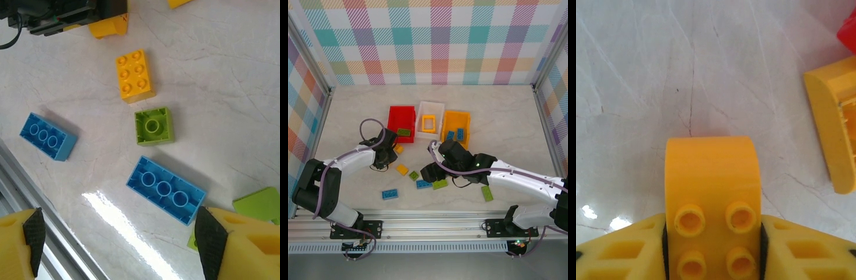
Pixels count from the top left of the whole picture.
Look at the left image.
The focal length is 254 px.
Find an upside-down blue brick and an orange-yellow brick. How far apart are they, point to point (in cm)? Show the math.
Upside-down blue brick: pixel (165, 190), depth ~ 22.1 cm
Orange-yellow brick: pixel (136, 75), depth ~ 25.7 cm
Gap across the image ~ 11.0 cm
Depth gap = 25.7 - 22.1 = 3.6 cm
Distance = sqrt(gap across the image**2 + depth gap**2) = sqrt(11.0**2 + 3.6**2) = 11.6 cm
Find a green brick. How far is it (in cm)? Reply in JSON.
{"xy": [154, 126], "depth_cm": 24.1}
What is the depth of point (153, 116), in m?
0.24
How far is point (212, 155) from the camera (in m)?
0.23
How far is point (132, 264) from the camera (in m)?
0.24
